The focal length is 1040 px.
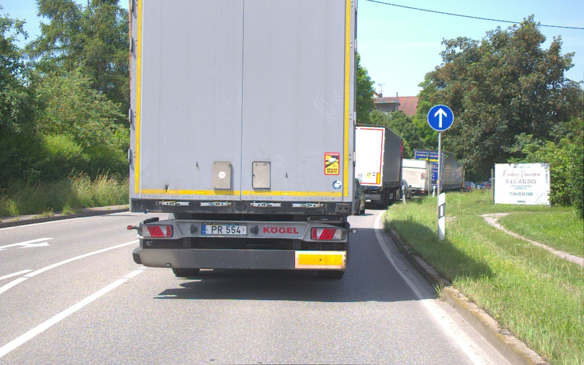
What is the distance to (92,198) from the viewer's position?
35.6 m

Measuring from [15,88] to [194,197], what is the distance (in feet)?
65.4

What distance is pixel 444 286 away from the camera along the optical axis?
13110mm

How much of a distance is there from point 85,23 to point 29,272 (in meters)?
40.7

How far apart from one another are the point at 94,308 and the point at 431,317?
11.8 feet

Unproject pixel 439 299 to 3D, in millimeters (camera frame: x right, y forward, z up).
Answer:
(1772, 12368, -1421)

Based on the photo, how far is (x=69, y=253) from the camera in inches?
716

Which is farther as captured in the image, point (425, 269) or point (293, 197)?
point (425, 269)

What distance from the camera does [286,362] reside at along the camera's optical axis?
8244mm

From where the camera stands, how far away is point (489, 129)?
48587mm

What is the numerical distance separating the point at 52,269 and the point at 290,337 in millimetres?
6651

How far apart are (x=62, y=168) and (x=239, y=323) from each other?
85.0 feet

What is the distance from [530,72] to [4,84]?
1090 inches

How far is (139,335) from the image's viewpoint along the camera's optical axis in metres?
9.49

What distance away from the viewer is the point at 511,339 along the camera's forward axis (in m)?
8.65

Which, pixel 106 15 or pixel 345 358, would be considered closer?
pixel 345 358

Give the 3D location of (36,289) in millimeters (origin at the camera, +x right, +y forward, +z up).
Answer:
(-3131, 12884, -1359)

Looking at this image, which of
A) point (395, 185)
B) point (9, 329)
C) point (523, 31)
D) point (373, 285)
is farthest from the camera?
point (395, 185)

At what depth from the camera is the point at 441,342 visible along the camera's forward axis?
368 inches

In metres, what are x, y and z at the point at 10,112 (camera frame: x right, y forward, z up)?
(-8.03, 29.93, 1.90)

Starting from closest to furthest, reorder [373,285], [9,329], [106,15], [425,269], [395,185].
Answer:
[9,329], [373,285], [425,269], [395,185], [106,15]

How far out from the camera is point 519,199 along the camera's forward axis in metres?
45.3

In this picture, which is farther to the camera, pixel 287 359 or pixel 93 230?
pixel 93 230
